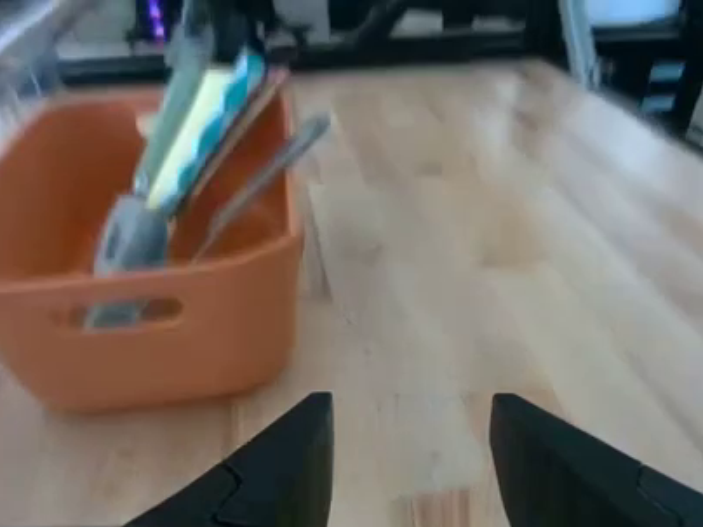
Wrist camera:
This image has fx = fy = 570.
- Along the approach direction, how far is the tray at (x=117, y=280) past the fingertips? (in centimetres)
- ~8.7 centimetres.
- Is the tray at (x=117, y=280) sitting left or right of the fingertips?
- Left.
